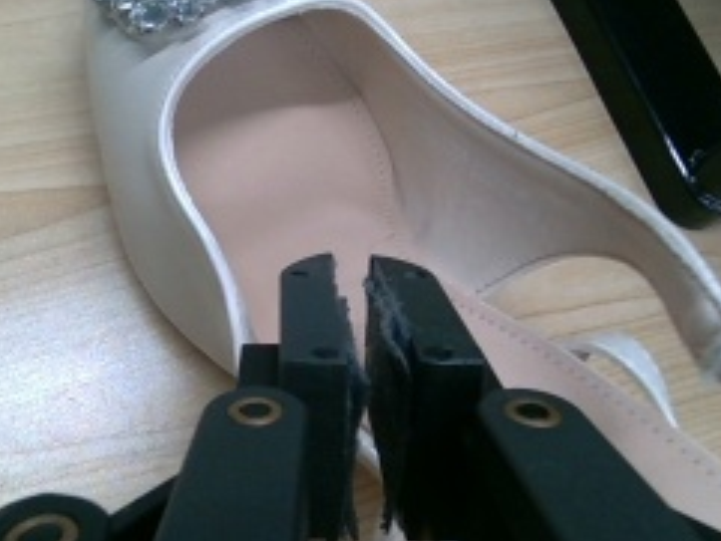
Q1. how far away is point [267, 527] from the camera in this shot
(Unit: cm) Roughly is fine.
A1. I'd estimate 6 cm.

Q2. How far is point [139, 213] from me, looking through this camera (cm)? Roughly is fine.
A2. Somewhere near 14 cm.

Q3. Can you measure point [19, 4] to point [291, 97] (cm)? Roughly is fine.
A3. Looks like 8 cm.

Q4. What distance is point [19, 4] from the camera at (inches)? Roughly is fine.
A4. It's 7 in away.

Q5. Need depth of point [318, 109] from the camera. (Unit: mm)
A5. 175 mm from the camera.

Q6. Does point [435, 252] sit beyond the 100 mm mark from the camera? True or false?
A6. true

